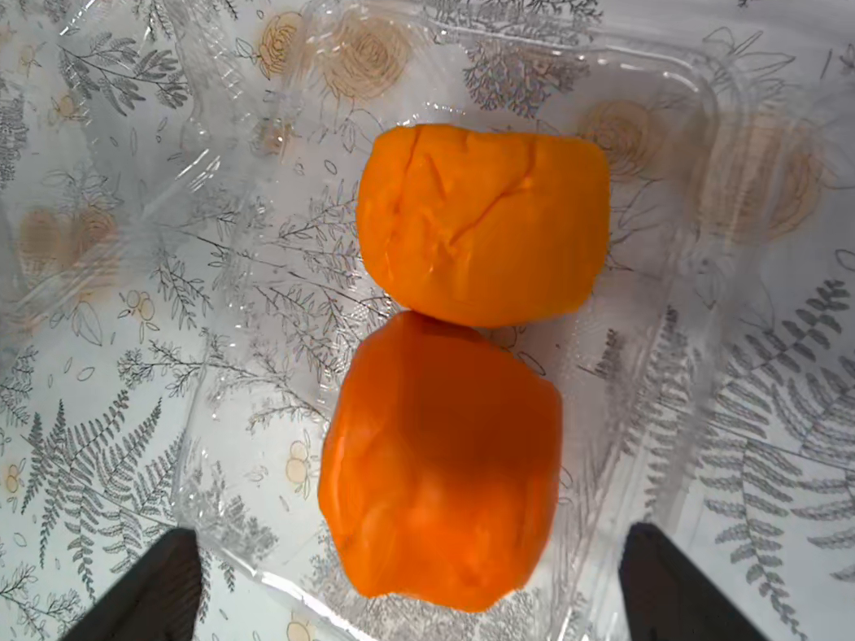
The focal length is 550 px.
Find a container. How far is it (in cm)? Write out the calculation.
Position in the image: (388, 60)
Edges: (219, 271), (705, 418)
Size in the image = √((705 - 219)² + (418 - 271)²) = 508 px
Real size ≈ 19.5 cm
Distance = focal length × real size / size in the image = 550 × 19.5 / 508 = 21.1 cm
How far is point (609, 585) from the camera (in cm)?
17.8
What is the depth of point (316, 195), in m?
0.231
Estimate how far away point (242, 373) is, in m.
0.238
